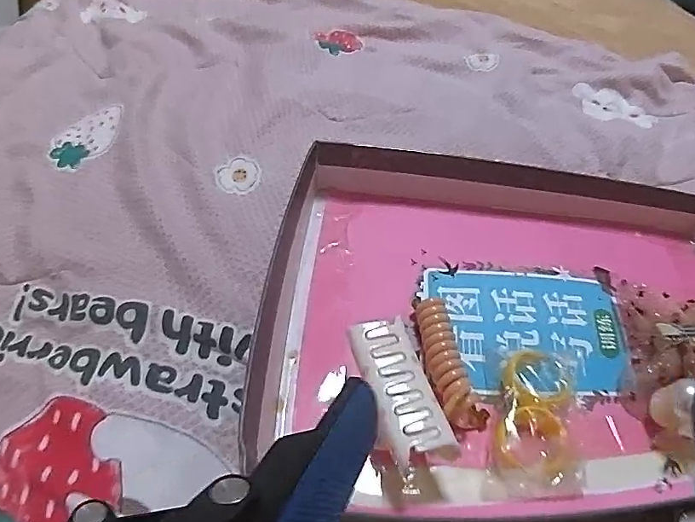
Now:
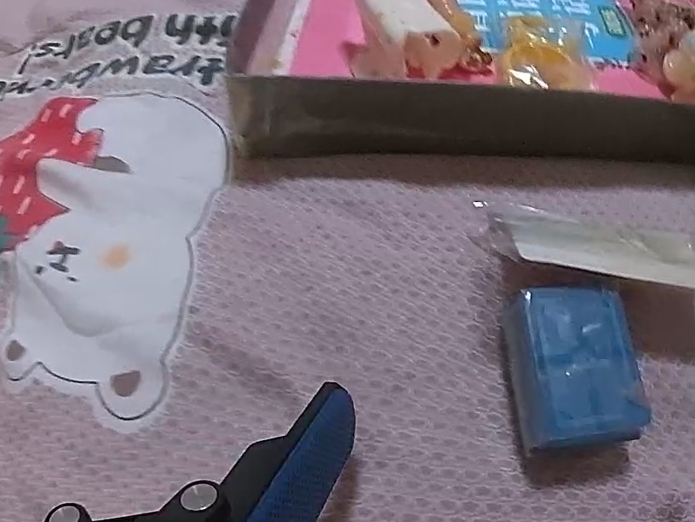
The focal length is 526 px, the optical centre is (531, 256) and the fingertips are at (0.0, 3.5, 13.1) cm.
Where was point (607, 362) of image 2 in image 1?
out of view
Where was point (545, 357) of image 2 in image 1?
out of view
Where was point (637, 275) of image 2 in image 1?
out of view
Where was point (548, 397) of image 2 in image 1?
out of view
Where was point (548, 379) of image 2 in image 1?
out of view
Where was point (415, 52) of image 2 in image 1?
[417, 460]
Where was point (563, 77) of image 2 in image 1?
[553, 449]
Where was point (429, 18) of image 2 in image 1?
[428, 417]
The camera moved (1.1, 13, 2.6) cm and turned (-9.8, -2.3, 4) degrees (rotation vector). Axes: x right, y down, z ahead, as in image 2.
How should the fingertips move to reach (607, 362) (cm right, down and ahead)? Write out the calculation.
Same point in image 1: out of view, so can't triangulate
Estimated depth ≈ 13.3 cm
Right of the camera = (x - centre x) · depth / focal length = (607 - 531) · 13.3 / 526 = 1.9 cm
Down from the camera = (y - centre y) · depth / focal length = (362 - 256) · 13.3 / 526 = 2.7 cm
From the fingertips = (right, down, depth) - fingertips = (1.9, 2.7, 13.3) - (0.0, 3.5, 13.1) = (1.9, -0.8, 0.2) cm
Would closing now pinch that exact spot? yes
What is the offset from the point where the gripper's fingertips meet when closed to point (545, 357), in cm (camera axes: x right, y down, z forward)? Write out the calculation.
Same point in image 1: out of view, so can't triangulate
Estimated depth ≈ 12.9 cm
Right of the camera = (x - centre x) · depth / focal length = (545 - 531) · 12.9 / 526 = 0.3 cm
Down from the camera = (y - centre y) · depth / focal length = (357 - 256) · 12.9 / 526 = 2.5 cm
From the fingertips = (right, down, depth) - fingertips = (0.3, 2.5, 12.9) - (0.0, 3.5, 13.1) = (0.3, -1.0, -0.2) cm
Would closing now pinch that exact spot? yes
